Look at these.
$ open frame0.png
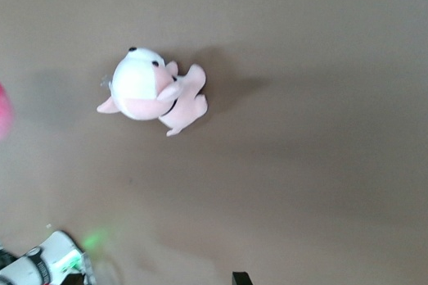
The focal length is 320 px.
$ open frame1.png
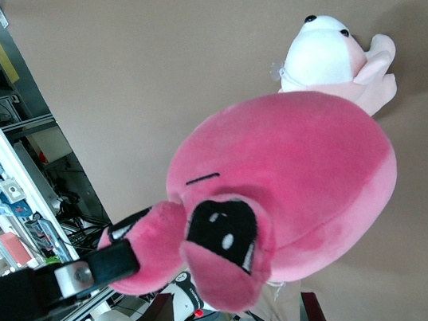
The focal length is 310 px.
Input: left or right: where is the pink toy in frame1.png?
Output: right
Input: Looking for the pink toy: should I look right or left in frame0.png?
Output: left
